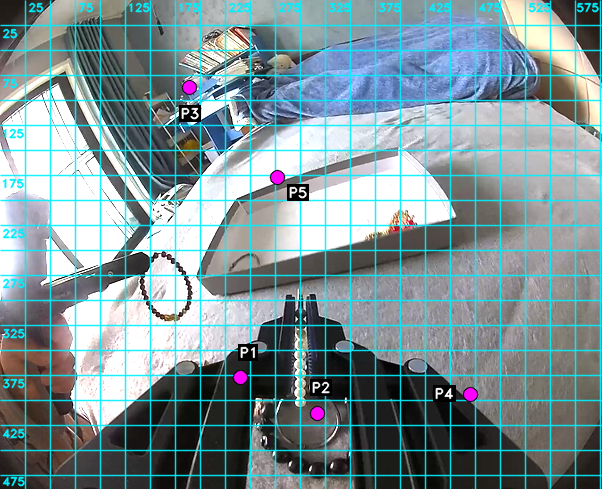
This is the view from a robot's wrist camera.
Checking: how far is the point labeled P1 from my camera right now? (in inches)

2.5

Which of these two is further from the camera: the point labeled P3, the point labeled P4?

point labeled P3

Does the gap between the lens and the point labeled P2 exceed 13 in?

Nope.

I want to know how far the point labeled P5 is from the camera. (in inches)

19.6

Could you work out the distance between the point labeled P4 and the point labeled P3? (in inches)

87.2

